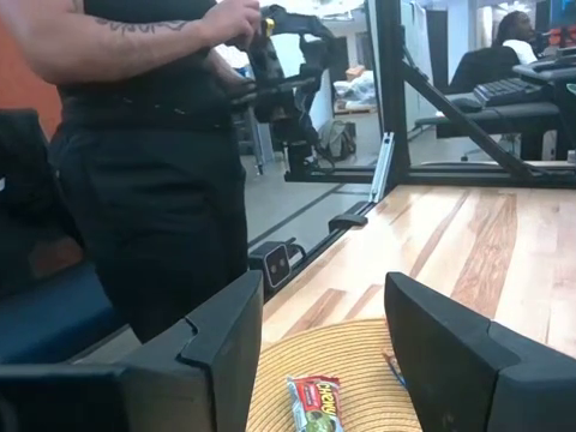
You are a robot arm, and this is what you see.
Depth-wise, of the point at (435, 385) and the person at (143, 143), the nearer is the point at (435, 385).
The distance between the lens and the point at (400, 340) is 94 millimetres.
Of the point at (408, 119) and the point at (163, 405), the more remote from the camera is the point at (408, 119).
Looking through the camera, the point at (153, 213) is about 543 millimetres away.
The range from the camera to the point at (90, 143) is 530 millimetres.
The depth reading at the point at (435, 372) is 77 millimetres.
